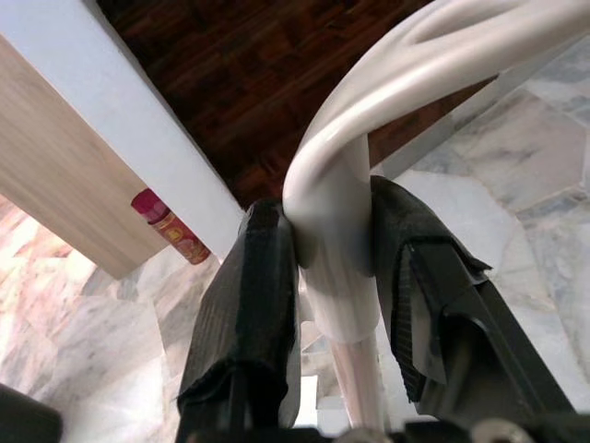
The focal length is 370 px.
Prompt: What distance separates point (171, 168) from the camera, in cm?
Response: I'd estimate 80.7 cm.

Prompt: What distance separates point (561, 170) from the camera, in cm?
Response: I'd estimate 87.3 cm.

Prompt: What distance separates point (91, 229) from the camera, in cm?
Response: I'd estimate 122.2 cm.

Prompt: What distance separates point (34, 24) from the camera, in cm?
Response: I'd estimate 58.5 cm.

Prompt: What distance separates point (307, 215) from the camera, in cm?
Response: I'd estimate 8.0 cm.

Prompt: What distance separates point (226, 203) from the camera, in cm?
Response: I'd estimate 90.7 cm.

